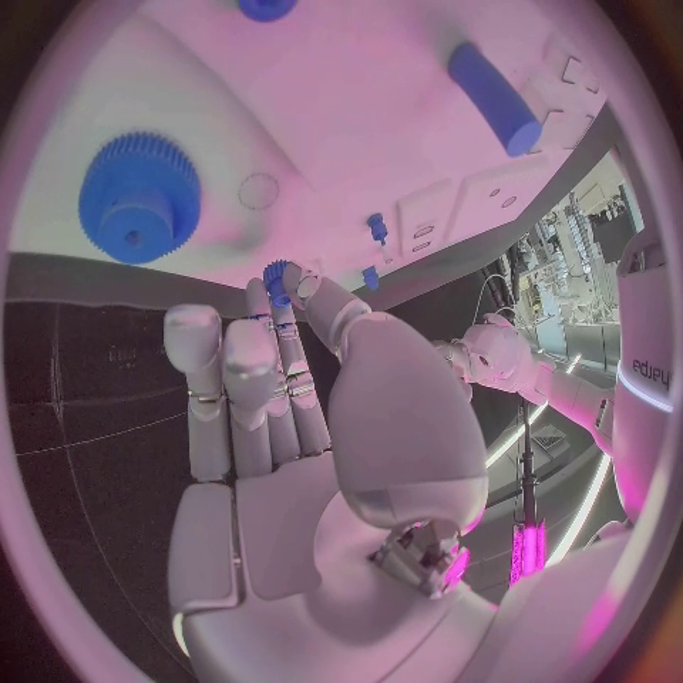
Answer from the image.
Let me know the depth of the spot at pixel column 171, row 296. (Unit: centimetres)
approx. 14.2 centimetres
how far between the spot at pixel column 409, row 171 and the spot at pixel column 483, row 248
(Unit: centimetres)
approx. 36.1 centimetres
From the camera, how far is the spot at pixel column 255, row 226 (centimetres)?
approx. 11.8 centimetres
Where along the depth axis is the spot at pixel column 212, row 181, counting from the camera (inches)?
approx. 2.8 inches
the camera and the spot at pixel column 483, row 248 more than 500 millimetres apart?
no
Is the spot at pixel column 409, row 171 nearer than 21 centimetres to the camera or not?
yes
